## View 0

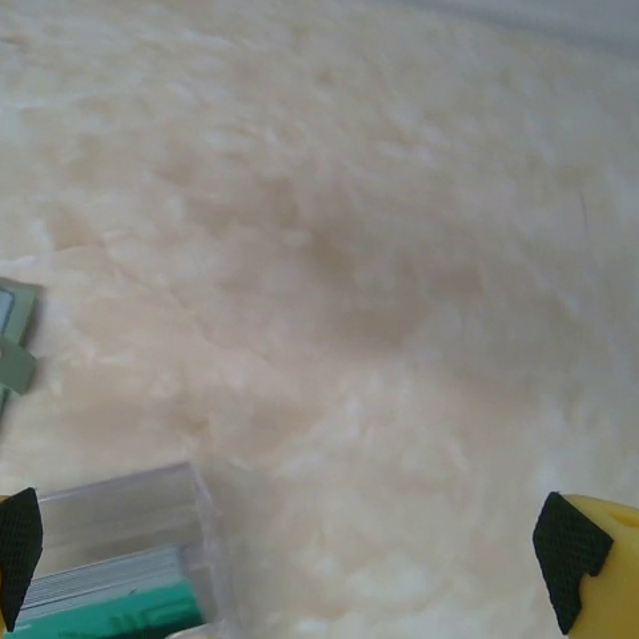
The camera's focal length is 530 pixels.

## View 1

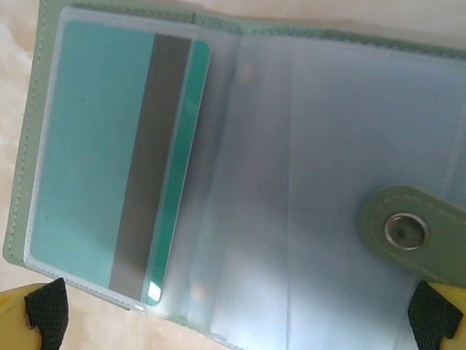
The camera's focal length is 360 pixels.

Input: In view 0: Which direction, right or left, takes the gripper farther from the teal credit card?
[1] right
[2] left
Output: [1] right
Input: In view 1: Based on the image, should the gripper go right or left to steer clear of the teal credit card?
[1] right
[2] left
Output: [1] right
